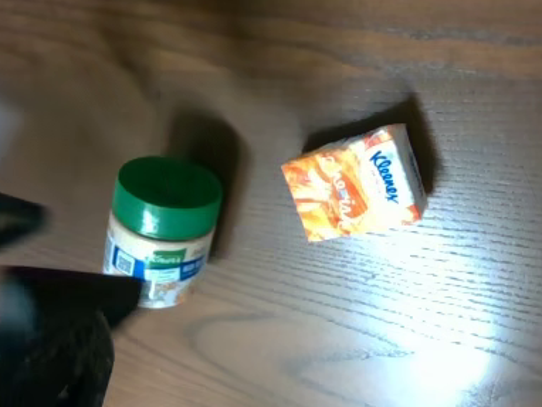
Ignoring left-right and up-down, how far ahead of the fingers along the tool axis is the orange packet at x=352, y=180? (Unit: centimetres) 15.7cm
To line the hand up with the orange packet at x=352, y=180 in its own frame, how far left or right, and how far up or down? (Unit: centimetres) 0.7cm to the right and 3.1cm down
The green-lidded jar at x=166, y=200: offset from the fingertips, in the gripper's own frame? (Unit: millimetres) 105mm to the left, 54mm down and 177mm forward
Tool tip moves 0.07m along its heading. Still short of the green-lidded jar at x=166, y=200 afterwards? yep
